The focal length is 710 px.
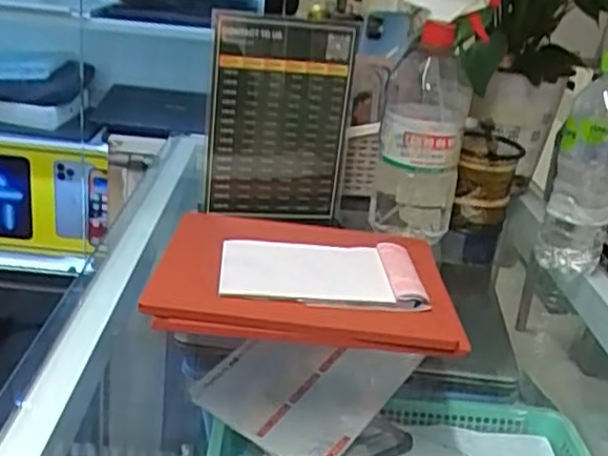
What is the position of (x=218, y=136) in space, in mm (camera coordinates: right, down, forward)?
(-107, -115, 895)

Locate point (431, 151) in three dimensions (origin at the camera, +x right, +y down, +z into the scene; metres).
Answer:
(0.120, -0.072, 0.673)

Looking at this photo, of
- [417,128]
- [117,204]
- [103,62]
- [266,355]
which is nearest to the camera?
[417,128]

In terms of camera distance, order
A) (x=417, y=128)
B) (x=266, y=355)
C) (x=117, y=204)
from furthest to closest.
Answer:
(x=117, y=204) → (x=266, y=355) → (x=417, y=128)

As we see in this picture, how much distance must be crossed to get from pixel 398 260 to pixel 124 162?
0.540m

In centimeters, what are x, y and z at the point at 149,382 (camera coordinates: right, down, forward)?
(-27.2, 27.3, 125.4)

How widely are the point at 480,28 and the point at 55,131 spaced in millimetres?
976

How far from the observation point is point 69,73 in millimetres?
1415

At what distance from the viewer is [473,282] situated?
0.847 metres

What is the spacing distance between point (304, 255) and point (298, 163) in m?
0.181

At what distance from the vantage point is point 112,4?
43.50 inches

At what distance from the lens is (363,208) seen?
85.3 cm

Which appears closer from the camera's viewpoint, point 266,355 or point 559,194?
point 559,194

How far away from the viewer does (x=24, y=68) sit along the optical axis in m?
1.348

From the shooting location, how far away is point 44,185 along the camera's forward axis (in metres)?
1.453

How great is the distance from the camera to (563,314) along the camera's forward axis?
233.4 centimetres

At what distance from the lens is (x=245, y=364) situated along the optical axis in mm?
769

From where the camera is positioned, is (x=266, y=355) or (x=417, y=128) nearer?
(x=417, y=128)

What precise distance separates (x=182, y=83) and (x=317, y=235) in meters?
0.787

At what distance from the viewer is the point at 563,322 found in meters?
2.365

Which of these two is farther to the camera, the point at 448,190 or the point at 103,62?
the point at 103,62

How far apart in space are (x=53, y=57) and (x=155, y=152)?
48.8 centimetres

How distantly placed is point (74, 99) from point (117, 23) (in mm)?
351
